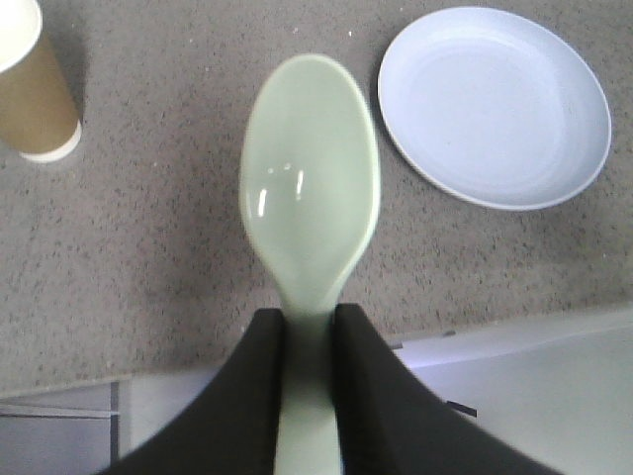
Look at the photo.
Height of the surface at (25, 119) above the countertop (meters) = 0.072
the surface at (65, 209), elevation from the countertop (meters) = 0.000
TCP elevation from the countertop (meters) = 0.267
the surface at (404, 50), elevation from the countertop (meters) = 0.018
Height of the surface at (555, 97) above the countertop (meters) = 0.016
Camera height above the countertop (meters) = 0.389
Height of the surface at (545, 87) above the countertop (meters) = 0.017
